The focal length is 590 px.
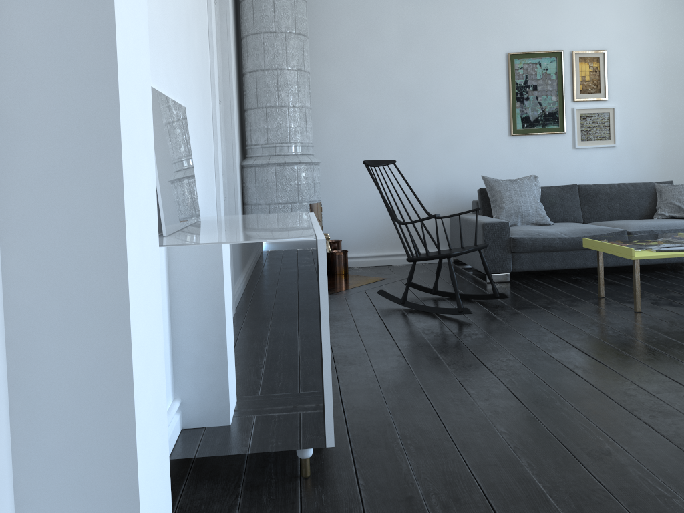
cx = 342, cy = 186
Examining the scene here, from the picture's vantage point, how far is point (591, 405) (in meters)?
2.23

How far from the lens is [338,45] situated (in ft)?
18.6

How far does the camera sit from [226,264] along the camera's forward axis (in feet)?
5.54

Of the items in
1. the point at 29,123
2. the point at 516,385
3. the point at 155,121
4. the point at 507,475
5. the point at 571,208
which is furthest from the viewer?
the point at 571,208

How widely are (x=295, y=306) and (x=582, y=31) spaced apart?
5205mm

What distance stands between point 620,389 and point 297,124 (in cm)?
338

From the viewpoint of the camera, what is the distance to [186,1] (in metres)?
2.79

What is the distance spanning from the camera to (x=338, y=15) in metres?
5.66

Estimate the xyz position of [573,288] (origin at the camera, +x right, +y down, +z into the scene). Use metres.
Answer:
(1.70, 0.75, 4.33)

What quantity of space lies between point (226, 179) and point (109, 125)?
360 centimetres

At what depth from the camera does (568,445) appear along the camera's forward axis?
192cm

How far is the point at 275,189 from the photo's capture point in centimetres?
497

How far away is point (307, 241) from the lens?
1705 mm

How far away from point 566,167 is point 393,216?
271 cm

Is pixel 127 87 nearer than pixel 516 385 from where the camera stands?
Yes

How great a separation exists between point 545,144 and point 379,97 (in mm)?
1719

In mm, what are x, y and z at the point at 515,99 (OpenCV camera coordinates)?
(1708, -859, 5795)

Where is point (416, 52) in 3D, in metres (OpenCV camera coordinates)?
(0.72, -1.30, 5.72)

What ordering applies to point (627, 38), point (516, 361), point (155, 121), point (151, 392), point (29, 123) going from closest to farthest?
point (29, 123) → point (151, 392) → point (155, 121) → point (516, 361) → point (627, 38)

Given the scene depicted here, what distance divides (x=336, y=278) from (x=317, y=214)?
1.94 ft

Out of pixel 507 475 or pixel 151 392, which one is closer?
pixel 151 392

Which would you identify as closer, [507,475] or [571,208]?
[507,475]

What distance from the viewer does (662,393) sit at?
2320 mm
